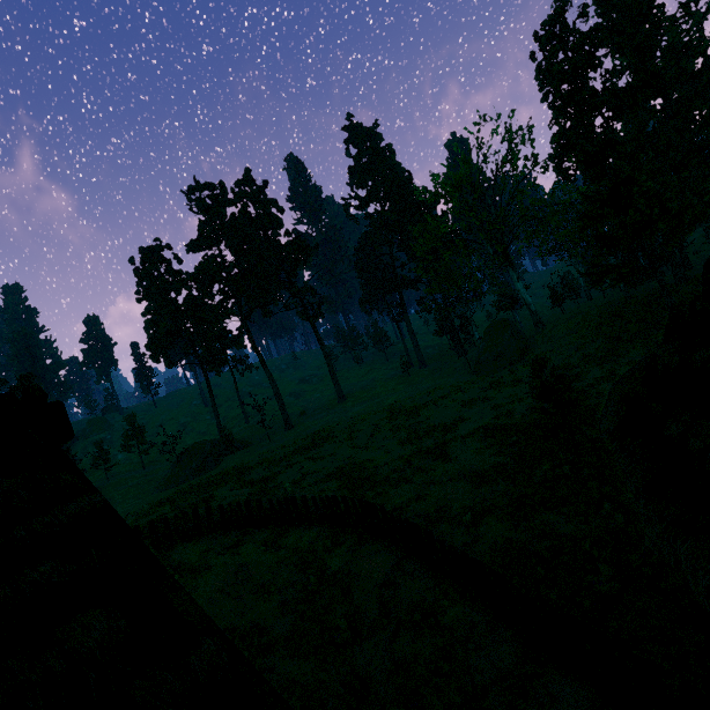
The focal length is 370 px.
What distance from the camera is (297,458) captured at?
1179 inches

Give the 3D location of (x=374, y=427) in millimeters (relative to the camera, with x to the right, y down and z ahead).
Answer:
(1654, 6172, 31272)

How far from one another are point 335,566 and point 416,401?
954 inches

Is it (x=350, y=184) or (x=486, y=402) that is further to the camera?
(x=350, y=184)

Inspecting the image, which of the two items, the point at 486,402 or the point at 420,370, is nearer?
the point at 486,402

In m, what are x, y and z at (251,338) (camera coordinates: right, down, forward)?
(-13.87, -2.18, 50.04)

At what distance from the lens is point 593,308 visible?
3597cm

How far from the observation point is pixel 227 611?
1271cm

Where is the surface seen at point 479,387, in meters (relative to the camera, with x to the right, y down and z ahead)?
(11.06, 2.97, 32.63)

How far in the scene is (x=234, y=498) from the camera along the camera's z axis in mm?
19750

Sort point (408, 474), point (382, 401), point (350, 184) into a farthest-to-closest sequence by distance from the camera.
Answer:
point (350, 184), point (382, 401), point (408, 474)

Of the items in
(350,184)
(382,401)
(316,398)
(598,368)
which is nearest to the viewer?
(598,368)

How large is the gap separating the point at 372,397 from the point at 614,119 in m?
38.6

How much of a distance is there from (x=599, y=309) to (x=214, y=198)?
1942 inches

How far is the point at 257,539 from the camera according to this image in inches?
609

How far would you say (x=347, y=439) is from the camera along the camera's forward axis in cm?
2973

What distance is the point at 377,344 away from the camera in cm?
7479

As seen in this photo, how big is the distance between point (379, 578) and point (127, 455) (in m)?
70.2

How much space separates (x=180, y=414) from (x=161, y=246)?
136 feet

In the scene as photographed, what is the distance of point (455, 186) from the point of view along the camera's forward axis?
3713cm

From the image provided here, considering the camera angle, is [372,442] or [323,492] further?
[372,442]

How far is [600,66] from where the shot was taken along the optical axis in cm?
2976

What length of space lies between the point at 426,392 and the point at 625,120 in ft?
143
